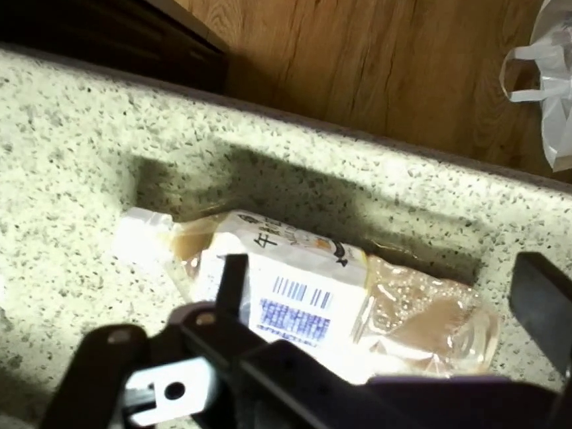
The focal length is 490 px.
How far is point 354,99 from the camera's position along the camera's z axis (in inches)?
43.78

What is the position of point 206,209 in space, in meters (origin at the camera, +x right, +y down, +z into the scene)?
(-0.051, -0.003, 0.316)

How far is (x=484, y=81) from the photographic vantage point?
1.096 meters

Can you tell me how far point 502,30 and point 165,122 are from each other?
1.018 metres

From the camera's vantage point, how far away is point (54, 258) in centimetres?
32.7

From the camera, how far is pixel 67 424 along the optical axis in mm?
82

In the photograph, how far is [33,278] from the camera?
1.083 feet

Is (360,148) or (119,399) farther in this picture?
(360,148)

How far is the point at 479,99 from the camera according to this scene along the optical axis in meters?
1.101

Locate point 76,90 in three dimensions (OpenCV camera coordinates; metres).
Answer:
(-0.129, -0.077, 0.304)

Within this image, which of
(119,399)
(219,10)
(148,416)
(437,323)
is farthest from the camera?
(219,10)

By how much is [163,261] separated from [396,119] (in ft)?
3.016

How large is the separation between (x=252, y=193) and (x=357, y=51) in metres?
0.880

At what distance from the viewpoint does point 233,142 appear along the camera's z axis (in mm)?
306

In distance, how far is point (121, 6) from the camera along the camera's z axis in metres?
0.485

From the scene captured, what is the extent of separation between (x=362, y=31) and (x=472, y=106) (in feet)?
0.992

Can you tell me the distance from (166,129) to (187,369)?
0.722 feet

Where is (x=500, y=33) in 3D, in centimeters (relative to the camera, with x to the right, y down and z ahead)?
(47.7, -40.2, 108.2)

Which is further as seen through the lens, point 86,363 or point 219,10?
point 219,10

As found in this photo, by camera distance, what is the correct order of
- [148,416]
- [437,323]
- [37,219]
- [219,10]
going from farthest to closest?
[219,10], [37,219], [437,323], [148,416]

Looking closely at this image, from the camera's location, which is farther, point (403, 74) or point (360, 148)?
point (403, 74)

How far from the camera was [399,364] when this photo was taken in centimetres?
29.8

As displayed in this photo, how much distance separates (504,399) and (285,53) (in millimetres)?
1087
